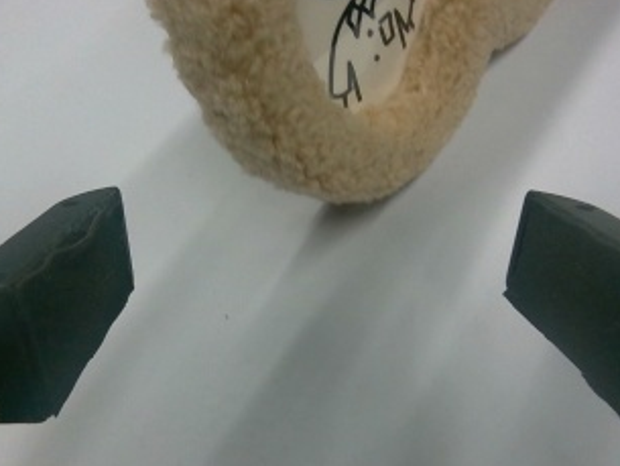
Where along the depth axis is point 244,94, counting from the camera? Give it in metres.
0.100 metres
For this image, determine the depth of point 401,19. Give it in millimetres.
148 millimetres
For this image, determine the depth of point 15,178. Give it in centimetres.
18.9 centimetres
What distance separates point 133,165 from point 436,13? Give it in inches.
5.1 inches
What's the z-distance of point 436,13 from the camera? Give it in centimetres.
15.0 centimetres
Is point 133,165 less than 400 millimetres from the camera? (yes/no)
yes
